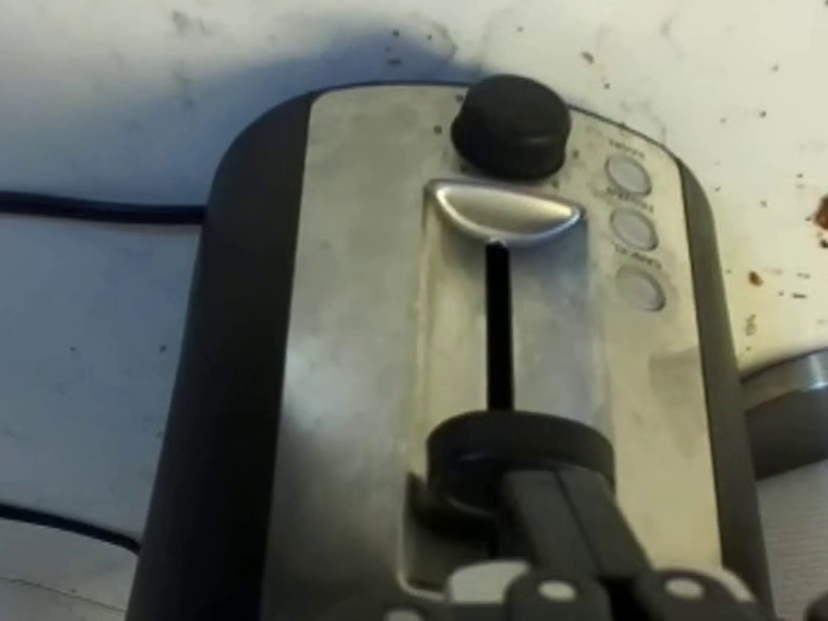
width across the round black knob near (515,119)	3 centimeters.
